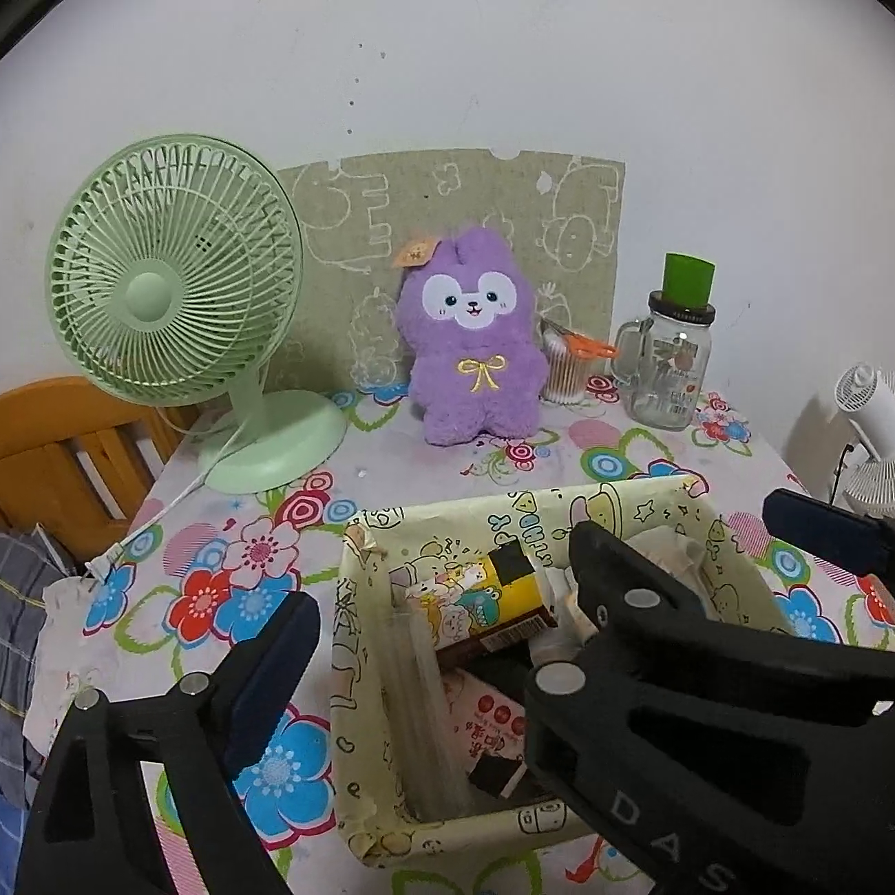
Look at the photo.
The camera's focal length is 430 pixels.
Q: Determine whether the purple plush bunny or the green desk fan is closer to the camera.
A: green desk fan
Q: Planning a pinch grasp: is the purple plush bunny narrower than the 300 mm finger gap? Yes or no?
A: yes
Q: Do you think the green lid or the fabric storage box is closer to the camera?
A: fabric storage box
